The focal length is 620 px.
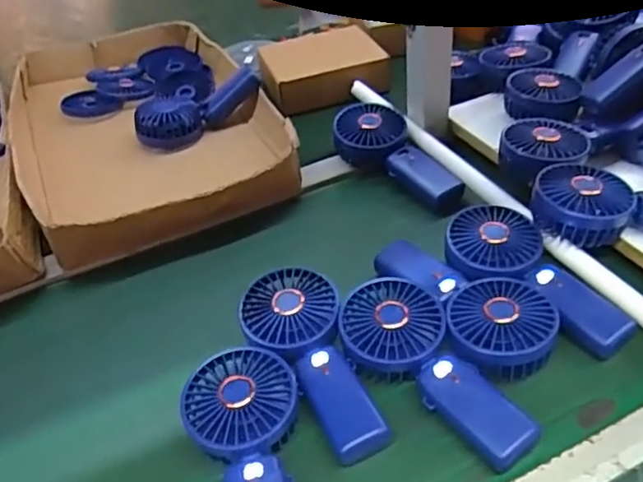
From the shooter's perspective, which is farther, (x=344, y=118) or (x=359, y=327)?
(x=344, y=118)

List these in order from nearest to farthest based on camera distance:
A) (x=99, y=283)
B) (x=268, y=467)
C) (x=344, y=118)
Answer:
(x=268, y=467), (x=99, y=283), (x=344, y=118)

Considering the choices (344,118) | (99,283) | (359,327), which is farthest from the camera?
(344,118)

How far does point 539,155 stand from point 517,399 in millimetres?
250

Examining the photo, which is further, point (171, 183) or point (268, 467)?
point (171, 183)

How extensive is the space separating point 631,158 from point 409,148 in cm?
22.9

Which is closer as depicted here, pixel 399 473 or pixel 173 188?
pixel 399 473

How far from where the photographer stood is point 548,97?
2.275ft

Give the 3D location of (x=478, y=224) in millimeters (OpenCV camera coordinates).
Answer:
(148, -15, 579)

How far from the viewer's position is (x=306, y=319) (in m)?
0.523

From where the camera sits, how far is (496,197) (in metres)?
0.628

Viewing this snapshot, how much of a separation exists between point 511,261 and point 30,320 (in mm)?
465

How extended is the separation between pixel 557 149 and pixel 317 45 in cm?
40.3

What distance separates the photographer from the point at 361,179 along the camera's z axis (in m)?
0.711

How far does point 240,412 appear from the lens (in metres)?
0.463

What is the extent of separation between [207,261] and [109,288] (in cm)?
10.6

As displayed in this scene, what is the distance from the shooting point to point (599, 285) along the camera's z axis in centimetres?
53.8

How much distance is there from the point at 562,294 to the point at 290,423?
25.5 cm

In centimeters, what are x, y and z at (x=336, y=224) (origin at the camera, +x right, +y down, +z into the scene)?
(1.7, -1.8, 68.6)

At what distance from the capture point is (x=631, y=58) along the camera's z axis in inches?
25.88

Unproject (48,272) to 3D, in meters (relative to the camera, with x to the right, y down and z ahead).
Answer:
(-0.290, 0.034, 0.653)

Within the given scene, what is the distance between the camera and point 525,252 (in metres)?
0.555

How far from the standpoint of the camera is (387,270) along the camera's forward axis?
0.578 meters
